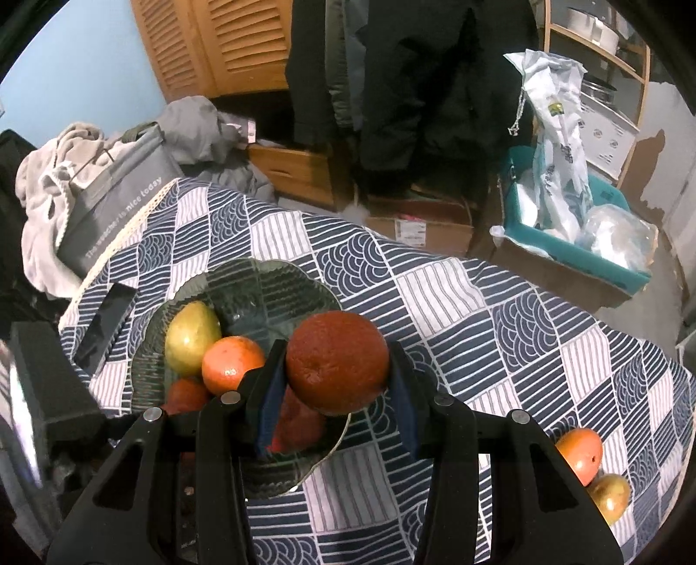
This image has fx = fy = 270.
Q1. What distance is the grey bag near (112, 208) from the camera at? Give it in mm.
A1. roughly 381 millimetres

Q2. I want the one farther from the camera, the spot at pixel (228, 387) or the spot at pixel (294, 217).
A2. the spot at pixel (294, 217)

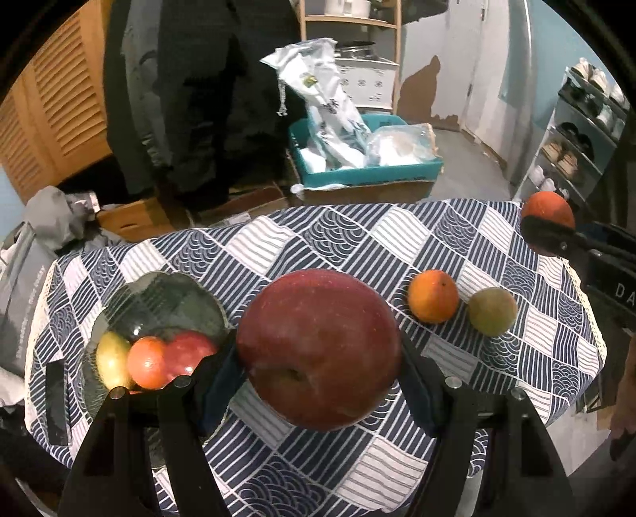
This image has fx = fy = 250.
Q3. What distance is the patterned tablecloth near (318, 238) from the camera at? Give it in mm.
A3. roughly 337 millimetres

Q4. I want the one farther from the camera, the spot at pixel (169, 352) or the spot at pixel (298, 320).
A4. the spot at pixel (169, 352)

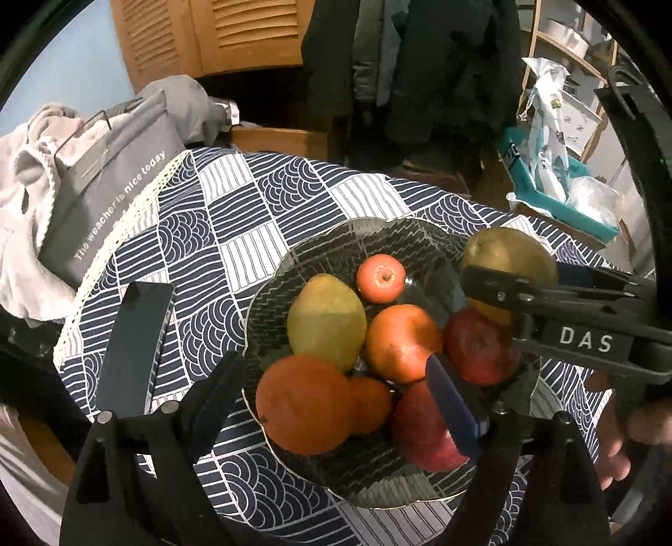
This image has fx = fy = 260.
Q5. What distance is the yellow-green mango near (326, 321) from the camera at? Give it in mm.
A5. roughly 182 millimetres

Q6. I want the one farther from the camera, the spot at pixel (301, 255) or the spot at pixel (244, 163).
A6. the spot at pixel (244, 163)

